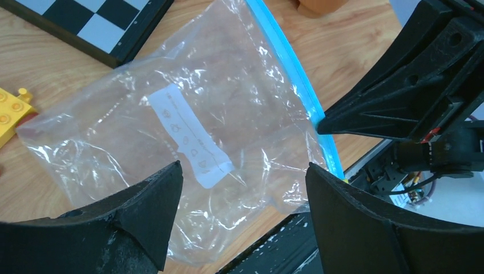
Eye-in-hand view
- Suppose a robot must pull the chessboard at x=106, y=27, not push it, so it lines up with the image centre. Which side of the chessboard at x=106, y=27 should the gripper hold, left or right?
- right
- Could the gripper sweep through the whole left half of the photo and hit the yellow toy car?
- yes
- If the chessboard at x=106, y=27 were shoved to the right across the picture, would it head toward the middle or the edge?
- the middle
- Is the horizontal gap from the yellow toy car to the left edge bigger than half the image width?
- no
